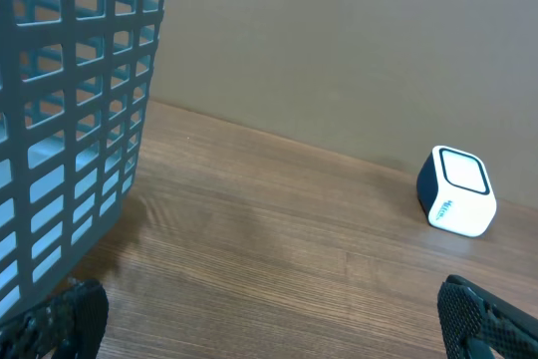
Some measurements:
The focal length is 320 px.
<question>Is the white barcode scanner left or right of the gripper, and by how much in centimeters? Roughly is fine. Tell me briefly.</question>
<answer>26 cm right, approximately.</answer>
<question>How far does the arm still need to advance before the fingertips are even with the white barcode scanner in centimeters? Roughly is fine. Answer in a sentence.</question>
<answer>That'd be 33 cm.</answer>
